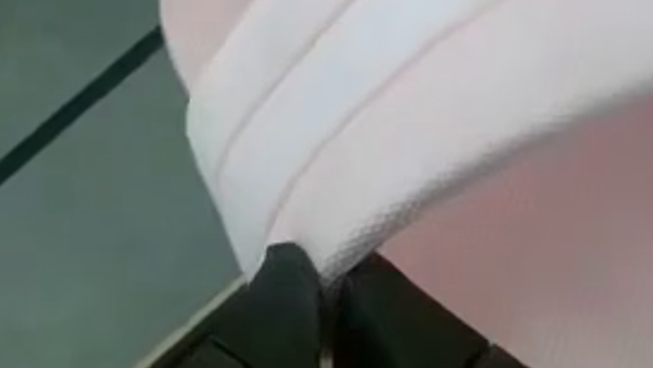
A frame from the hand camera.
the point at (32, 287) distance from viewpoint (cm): 149.1
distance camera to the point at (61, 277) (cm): 148.9
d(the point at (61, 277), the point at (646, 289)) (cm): 147.5
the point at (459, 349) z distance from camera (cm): 7.7
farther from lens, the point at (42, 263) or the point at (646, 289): point at (42, 263)
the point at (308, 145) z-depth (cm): 11.8
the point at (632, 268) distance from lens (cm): 14.2
